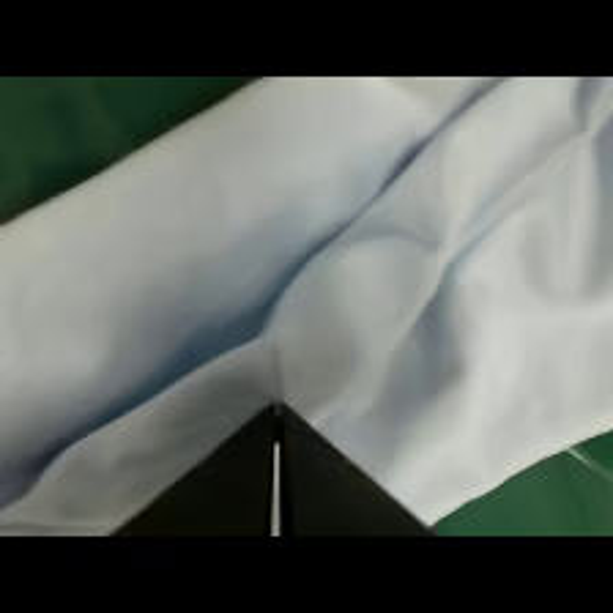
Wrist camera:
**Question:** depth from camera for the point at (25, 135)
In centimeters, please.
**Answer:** The depth is 14 cm.

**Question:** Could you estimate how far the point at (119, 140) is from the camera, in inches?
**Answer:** It's roughly 6 in from the lens.

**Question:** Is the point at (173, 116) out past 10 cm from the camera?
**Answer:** Yes.

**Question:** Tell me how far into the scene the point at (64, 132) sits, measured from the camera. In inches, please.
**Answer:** It's 6 in away.

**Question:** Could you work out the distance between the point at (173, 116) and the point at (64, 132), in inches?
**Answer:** Just about 1 in.

